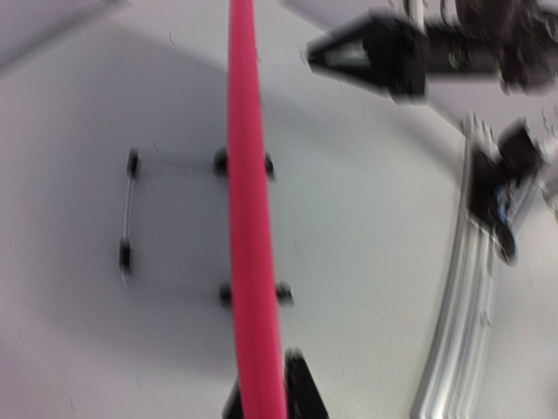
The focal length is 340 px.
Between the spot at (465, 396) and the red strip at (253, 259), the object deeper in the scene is the spot at (465, 396).
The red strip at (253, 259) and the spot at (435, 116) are 70.3 cm apart.
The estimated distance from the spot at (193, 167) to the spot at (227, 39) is 27.4 cm.
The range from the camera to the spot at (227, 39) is 52.8 cm.
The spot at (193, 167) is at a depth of 39.4 cm.
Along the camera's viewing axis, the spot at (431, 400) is 34.9 cm out.
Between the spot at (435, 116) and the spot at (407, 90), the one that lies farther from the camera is the spot at (435, 116).
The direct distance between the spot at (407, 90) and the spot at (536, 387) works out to 53.5 cm.
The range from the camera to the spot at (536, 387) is 40.8 cm.
